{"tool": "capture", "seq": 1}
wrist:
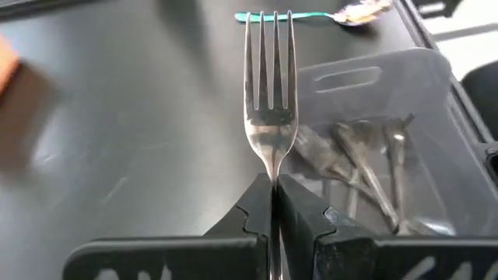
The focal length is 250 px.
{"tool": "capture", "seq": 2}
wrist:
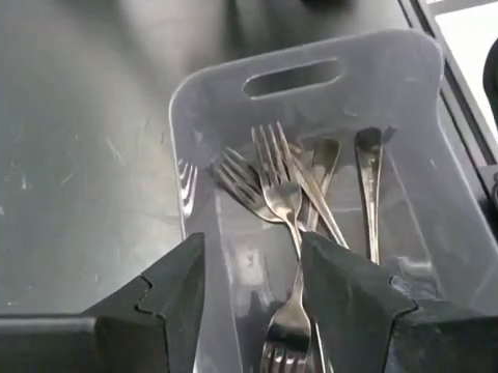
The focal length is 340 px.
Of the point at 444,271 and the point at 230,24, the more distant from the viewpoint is the point at 230,24.
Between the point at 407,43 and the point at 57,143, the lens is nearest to the point at 407,43.
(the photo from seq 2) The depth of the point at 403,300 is 2.6 inches.
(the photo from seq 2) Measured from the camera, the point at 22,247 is 9.1 inches away.
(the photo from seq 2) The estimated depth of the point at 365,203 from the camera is 8.5 inches.
